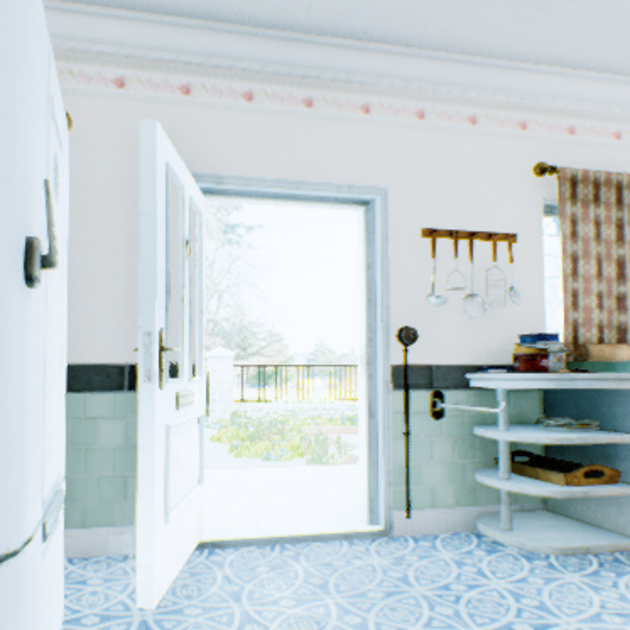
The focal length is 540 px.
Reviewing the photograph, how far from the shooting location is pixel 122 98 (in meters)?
3.24

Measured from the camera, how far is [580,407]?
375 cm

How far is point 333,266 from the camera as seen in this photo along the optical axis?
75679mm

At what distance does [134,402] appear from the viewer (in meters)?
3.07

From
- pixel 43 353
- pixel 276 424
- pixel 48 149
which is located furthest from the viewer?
pixel 276 424

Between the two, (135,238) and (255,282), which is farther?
(255,282)

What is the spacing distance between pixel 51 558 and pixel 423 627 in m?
1.63

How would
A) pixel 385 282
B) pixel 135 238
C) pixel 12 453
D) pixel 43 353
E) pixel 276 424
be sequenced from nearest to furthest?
pixel 12 453, pixel 43 353, pixel 135 238, pixel 385 282, pixel 276 424

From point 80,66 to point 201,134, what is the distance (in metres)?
0.82

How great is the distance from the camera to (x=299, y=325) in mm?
75489

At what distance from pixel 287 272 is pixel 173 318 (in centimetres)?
7302

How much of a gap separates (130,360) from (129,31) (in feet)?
6.50

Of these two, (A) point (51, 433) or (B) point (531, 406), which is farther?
(B) point (531, 406)

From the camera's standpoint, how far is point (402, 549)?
3293mm

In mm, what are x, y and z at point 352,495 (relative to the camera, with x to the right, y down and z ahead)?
(291, 1552, 4631)

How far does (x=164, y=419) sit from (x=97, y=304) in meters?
1.07

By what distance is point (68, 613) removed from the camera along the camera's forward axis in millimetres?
2160

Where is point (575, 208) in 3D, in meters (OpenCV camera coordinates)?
(1.78, -0.73, 4.19)

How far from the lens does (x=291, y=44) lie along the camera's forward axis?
357 centimetres

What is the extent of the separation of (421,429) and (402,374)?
39 cm

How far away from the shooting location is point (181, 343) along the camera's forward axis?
2.71m

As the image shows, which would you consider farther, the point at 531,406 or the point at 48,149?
the point at 531,406

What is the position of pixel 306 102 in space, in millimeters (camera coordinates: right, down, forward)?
(-85, -1384, 3673)
